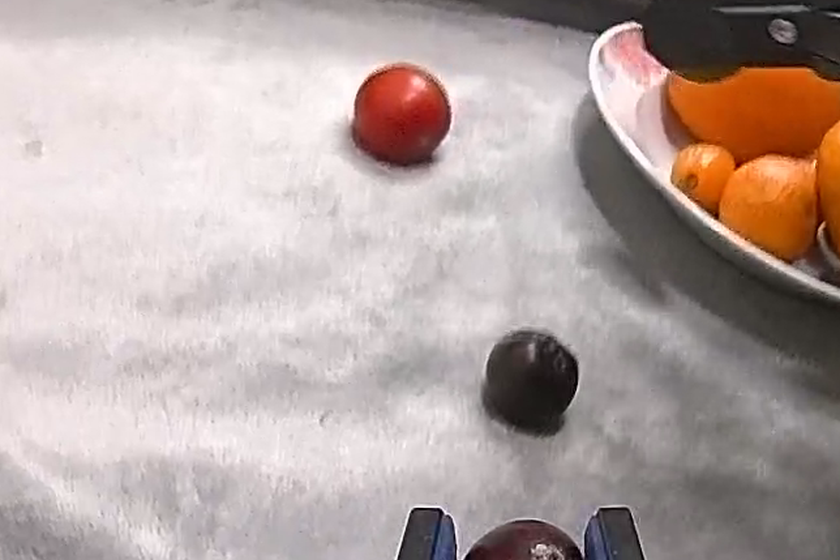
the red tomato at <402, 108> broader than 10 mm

Yep.

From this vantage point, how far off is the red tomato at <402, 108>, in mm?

247 mm.

